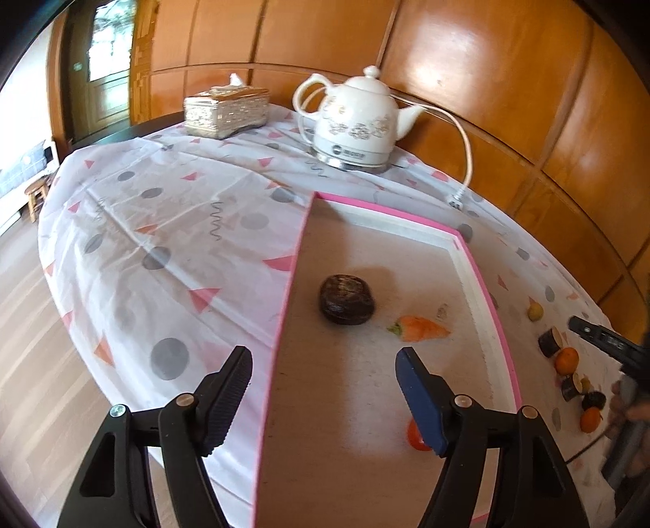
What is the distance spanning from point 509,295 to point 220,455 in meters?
0.36

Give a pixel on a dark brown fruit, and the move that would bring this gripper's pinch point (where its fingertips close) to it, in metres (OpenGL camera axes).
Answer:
[346, 299], offset (0.017, 0.023, -0.043)

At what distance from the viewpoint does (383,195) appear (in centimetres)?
31.5

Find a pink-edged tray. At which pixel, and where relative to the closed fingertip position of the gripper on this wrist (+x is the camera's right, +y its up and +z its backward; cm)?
[469,262], offset (16.3, 5.8, -11.4)

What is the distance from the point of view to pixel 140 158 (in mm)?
322

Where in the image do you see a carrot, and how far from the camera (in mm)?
[423,328], 177 mm

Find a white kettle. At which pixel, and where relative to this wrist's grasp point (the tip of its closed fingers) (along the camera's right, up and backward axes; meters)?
[358,118], offset (0.055, 0.294, -0.198)

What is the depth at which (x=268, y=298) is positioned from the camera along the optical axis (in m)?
0.19

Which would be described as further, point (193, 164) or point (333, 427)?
point (193, 164)

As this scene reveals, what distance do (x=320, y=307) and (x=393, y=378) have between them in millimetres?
75

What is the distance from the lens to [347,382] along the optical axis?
156mm

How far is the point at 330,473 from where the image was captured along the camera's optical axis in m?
0.11

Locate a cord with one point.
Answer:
(467, 159)

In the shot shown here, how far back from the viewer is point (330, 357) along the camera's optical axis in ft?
0.54

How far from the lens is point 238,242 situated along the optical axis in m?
0.23

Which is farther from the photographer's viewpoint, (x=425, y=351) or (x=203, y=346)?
(x=425, y=351)

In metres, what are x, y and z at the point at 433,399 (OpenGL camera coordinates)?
(0.038, -0.040, -0.073)

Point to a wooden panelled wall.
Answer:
(508,81)

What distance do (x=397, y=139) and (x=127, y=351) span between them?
1.577 feet

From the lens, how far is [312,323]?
0.18 m

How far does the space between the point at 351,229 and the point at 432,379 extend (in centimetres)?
20.8

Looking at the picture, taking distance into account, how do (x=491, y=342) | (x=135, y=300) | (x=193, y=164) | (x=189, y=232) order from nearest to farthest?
(x=135, y=300) → (x=491, y=342) → (x=189, y=232) → (x=193, y=164)

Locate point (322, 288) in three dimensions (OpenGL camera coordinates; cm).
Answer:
(0.0, -0.4, -18.3)
